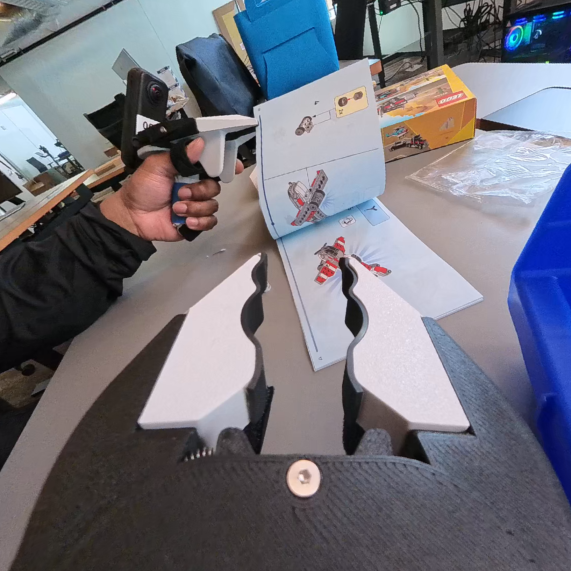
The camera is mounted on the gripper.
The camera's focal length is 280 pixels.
<question>What's the distance from my viewpoint to point (318,291)?</question>
<answer>approx. 25.4 cm</answer>
<question>Find the depth of point (58,338).</question>
<answer>approx. 38.1 cm</answer>
<question>Report the depth value at point (539,164).</question>
<answer>approx. 24.3 cm</answer>
<question>What's nearer the camera in this picture, point (136,239) or point (456,187)?</question>
<answer>point (456,187)</answer>
